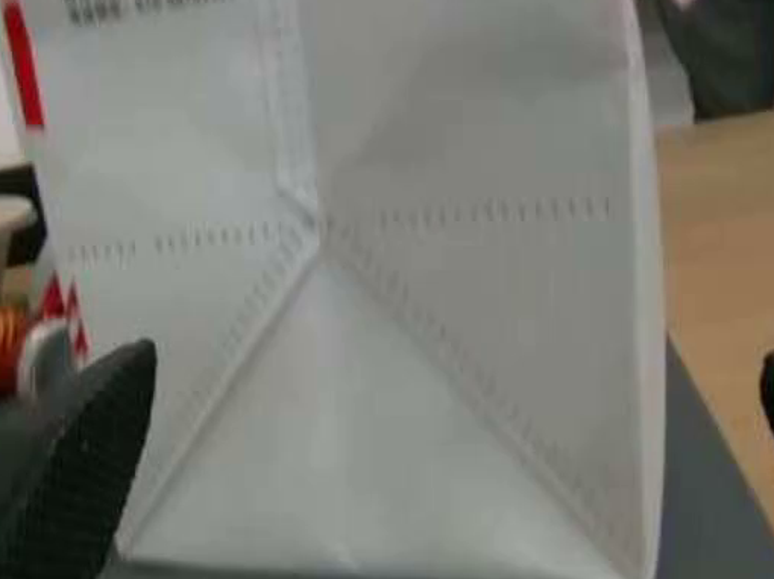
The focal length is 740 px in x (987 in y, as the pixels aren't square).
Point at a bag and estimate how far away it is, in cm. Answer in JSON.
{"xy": [327, 29], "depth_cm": 21.0}
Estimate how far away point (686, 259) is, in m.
0.458
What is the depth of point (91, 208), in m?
0.245
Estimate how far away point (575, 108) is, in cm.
19.0
